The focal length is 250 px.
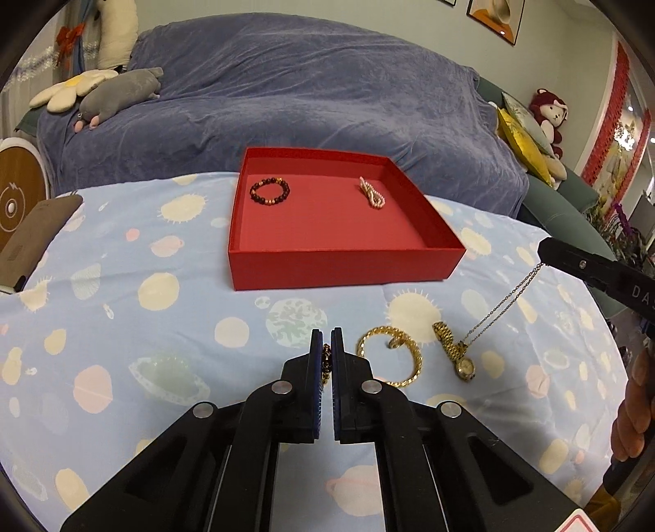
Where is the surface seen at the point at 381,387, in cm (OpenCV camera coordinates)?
(1.7, 3.7, 7.7)

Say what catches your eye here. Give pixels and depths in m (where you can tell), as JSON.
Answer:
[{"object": "pearl strand", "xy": [371, 199]}, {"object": "fine gold chain", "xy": [504, 303]}, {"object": "shallow red cardboard tray", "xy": [340, 268], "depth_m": 0.228}, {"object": "dark beaded bracelet", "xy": [269, 192]}, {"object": "worktop", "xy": [123, 311], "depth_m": 0.176}]

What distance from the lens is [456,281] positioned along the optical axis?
291 millimetres

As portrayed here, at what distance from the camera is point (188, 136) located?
0.62m

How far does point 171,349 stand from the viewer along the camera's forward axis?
170 millimetres

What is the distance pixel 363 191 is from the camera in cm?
39.0

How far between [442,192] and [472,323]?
30.02 inches

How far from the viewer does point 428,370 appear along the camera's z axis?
20.3 cm

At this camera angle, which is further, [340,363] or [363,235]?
[363,235]

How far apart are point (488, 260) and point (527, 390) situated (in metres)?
0.21

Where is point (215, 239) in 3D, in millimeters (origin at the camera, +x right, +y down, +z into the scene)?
(-127, -40, 261)

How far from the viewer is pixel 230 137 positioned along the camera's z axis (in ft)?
2.15

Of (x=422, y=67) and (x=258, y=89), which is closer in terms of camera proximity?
(x=258, y=89)

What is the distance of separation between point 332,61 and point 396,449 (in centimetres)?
130.2

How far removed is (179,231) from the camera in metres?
0.26

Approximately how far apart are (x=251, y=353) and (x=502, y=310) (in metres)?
0.30

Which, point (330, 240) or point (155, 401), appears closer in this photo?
point (155, 401)

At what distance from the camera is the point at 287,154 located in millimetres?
363
